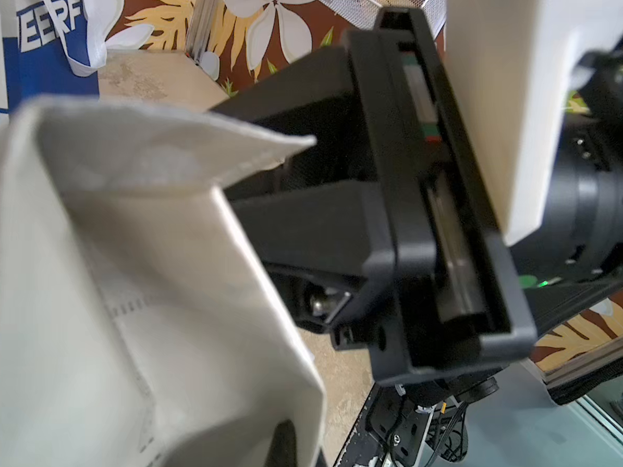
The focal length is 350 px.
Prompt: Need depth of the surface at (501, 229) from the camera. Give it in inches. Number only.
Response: 3.3

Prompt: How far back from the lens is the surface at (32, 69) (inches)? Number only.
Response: 13.1

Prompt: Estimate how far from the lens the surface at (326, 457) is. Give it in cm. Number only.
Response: 38.2

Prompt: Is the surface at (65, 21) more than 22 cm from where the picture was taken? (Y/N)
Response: Y.

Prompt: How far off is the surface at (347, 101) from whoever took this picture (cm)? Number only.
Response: 9.6

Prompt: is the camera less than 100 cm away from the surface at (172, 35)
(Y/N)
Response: Y.

